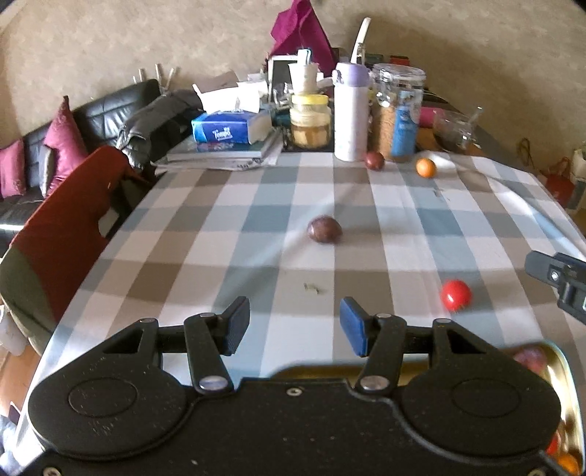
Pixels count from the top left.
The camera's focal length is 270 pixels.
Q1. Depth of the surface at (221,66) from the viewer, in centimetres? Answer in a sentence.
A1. Along the camera's viewing axis, the surface at (221,66) is 136.5 cm out.

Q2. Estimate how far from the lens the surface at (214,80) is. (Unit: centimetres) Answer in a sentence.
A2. The surface at (214,80) has a depth from the camera of 116.5 cm.

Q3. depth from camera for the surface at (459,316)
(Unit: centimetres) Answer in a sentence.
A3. The estimated depth of the surface at (459,316) from the camera is 24.7 cm.

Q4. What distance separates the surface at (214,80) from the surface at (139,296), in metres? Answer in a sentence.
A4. The direct distance between the surface at (214,80) and the surface at (139,296) works out to 1.247 m.

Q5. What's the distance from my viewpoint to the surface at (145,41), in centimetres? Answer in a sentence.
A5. The range from the camera to the surface at (145,41) is 122.3 cm.

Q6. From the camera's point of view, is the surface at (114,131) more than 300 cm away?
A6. Nope

